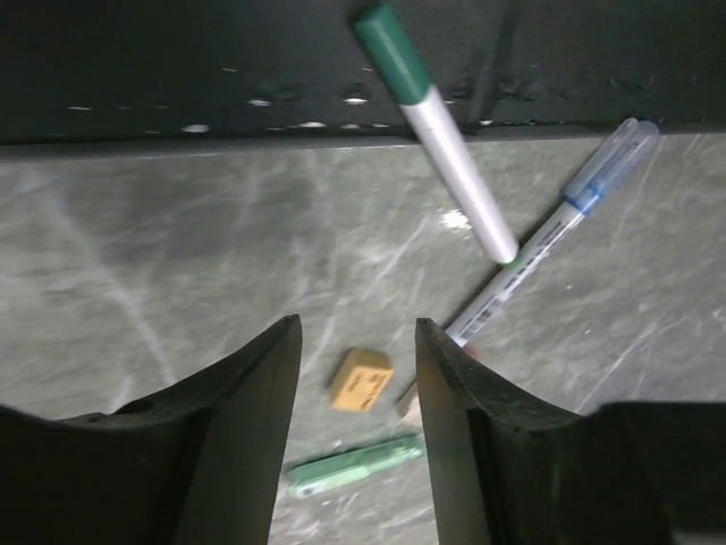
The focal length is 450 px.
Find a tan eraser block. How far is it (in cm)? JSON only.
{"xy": [362, 378], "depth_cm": 22.0}
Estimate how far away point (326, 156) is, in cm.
16.3
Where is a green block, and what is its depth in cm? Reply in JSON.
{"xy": [357, 466], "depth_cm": 26.7}
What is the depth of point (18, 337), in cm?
17.8
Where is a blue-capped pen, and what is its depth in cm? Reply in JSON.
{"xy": [556, 227], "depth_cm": 19.6}
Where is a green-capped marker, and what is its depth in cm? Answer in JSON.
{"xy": [437, 114], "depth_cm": 15.1}
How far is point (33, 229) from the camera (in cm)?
15.4
